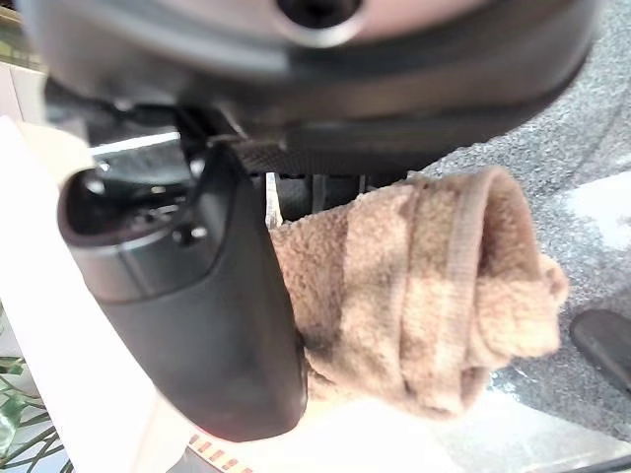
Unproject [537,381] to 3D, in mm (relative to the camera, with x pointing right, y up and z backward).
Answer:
(371, -224, -491)

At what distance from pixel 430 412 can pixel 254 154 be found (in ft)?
0.25

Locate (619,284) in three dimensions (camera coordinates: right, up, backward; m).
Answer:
(0.438, -0.054, -0.420)

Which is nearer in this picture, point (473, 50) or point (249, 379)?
point (473, 50)

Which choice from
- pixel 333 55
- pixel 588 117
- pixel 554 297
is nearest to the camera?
pixel 333 55

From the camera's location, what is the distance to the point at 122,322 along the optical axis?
0.216 ft

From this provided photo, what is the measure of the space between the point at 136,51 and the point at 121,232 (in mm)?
29

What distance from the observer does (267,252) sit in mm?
75

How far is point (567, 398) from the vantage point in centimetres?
47.0

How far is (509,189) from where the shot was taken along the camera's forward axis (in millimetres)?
70

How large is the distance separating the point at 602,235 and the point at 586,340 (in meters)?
0.16

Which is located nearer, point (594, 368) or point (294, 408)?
point (294, 408)

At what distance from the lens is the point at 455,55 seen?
4.6cm

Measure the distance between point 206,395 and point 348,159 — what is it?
71 mm

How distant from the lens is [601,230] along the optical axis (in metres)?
0.43

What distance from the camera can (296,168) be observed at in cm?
7.7

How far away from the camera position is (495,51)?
4.6cm
